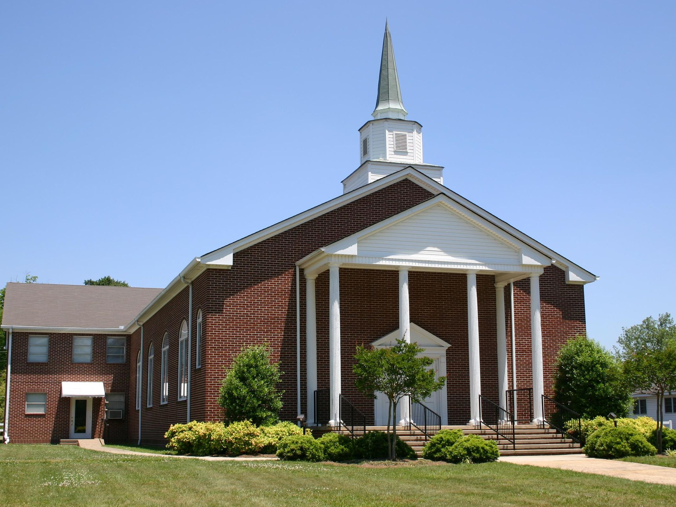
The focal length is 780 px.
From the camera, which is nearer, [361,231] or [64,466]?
[64,466]

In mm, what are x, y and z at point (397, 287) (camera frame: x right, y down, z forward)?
(1996, 1146, 26161)

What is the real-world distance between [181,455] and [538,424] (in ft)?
35.7

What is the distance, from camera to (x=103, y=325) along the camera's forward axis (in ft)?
132

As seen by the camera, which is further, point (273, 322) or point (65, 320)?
point (65, 320)

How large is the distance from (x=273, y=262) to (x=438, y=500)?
45.1 feet

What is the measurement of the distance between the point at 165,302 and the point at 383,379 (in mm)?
14273

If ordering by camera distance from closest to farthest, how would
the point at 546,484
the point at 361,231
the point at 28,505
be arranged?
the point at 28,505, the point at 546,484, the point at 361,231

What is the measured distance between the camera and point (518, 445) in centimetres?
2180

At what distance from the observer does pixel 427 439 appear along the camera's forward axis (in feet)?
69.8

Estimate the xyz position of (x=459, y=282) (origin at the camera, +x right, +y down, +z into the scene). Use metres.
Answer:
(4.19, 0.99, 26.90)

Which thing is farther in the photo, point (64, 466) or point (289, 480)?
point (64, 466)

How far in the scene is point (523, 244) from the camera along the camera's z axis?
82.3ft

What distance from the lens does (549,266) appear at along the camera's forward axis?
2733 cm

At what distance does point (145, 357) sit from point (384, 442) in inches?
740

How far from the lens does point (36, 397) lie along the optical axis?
128 feet

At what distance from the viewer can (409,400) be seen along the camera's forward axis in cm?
2227

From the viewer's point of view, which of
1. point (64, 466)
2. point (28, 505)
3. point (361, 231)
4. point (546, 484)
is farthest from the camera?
point (361, 231)

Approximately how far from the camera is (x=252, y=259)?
24859 mm

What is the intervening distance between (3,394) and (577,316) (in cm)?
4454

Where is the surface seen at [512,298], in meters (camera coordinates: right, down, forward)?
(6.12, 1.58, 27.22)

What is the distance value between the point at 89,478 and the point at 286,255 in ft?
37.6

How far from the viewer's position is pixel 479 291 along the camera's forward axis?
27.1m
